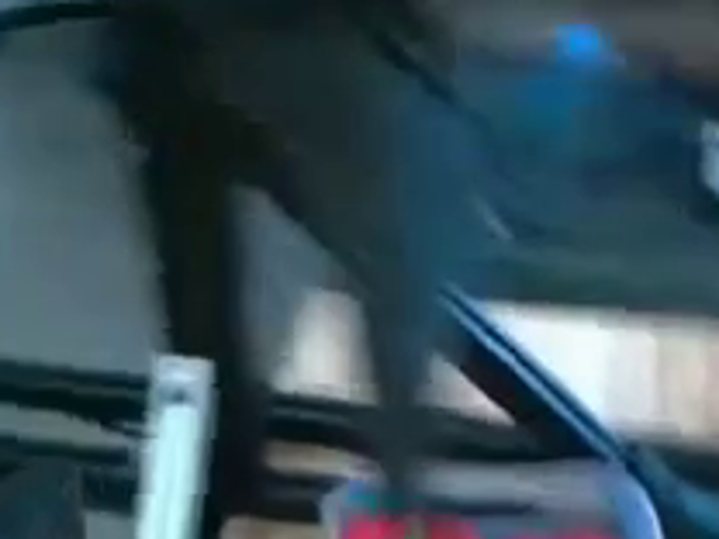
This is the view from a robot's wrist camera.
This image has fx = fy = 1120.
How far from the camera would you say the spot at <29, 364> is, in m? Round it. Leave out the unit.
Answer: 0.66
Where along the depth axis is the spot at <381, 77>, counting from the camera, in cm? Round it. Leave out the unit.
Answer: 18
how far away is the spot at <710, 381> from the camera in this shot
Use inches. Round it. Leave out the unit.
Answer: 26
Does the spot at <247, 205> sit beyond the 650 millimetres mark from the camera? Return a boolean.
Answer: false
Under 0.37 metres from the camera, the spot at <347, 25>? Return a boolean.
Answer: true
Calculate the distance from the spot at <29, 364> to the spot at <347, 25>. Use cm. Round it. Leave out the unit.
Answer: 53
